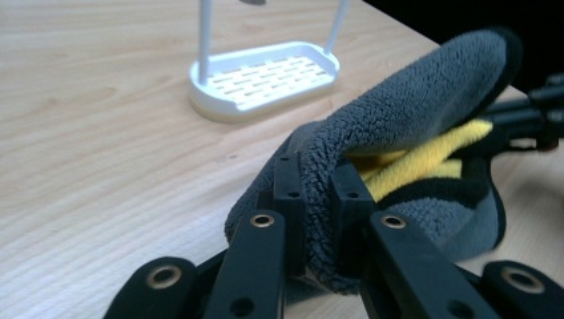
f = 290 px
nearer to lens (the surface at <403, 161> / the cloth at <411, 113>):
The cloth at <411, 113>.
distance camera to the surface at <229, 303>:
5 cm.
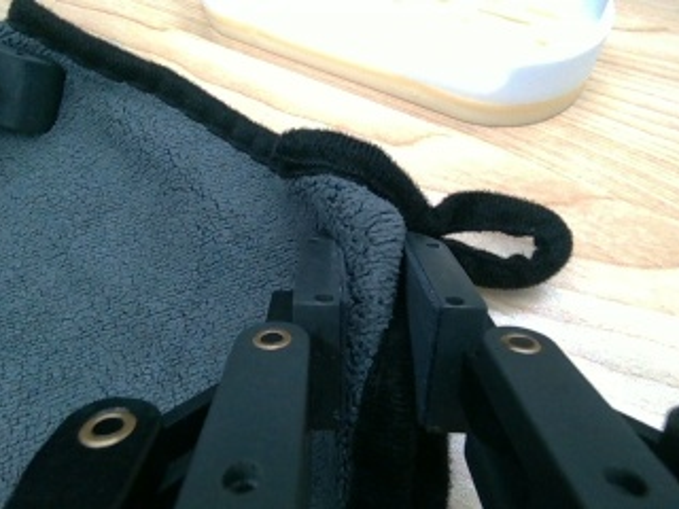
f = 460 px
nearer to lens (the towel at <96, 264> / the surface at <546, 387>):
The surface at <546, 387>.
distance camera to the surface at <531, 47>:
16 cm.
